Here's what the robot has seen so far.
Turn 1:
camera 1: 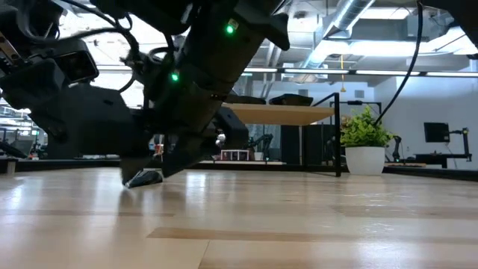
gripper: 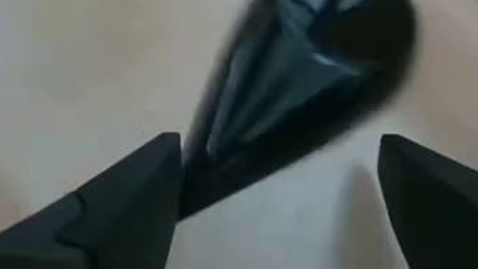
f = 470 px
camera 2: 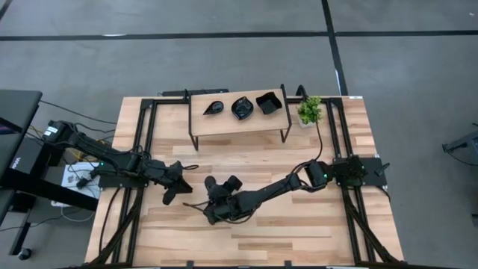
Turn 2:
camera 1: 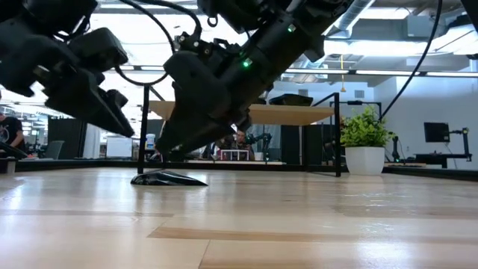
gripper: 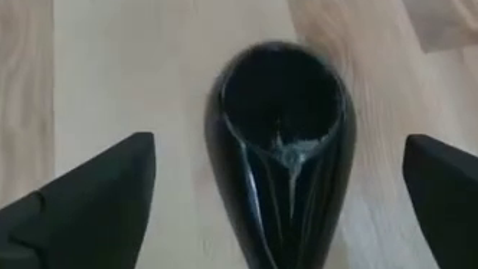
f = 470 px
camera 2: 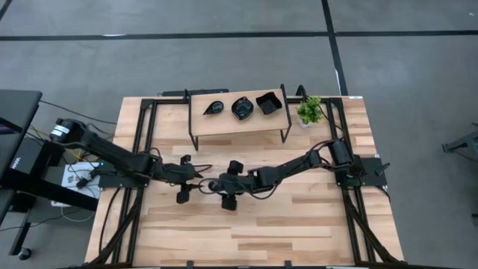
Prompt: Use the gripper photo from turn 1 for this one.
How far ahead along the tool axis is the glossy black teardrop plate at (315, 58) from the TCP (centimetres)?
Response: 2.8 cm.

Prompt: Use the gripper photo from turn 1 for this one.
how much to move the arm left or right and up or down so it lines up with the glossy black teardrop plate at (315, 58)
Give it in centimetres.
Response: Right 1.1 cm, then up 1.3 cm.

